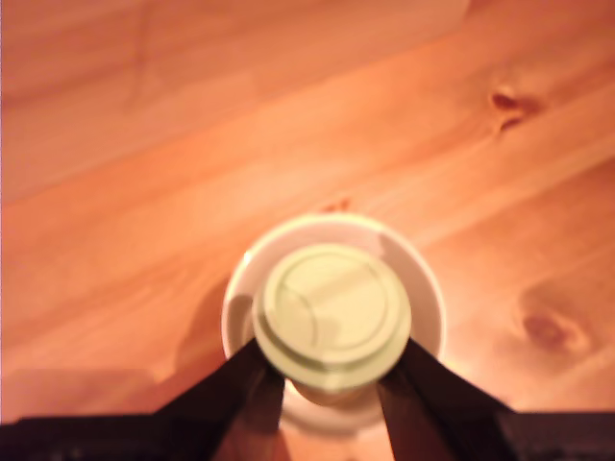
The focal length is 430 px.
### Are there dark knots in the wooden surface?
Yes, there are

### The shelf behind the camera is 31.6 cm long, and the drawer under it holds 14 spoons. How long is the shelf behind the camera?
The shelf behind the camera is 31.6 cm long.

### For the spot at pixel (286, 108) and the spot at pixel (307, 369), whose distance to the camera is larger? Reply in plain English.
It's the spot at pixel (286, 108).

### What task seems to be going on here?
Moving a capsule into or out of a cup

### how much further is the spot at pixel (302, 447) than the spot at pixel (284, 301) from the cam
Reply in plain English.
4.4 in more distance.

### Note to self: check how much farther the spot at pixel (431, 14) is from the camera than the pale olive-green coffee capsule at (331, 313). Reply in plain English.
7.4 in.

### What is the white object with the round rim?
It looks like a white cup or small bowl.

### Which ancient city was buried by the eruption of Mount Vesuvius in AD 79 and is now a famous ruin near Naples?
Pompeii

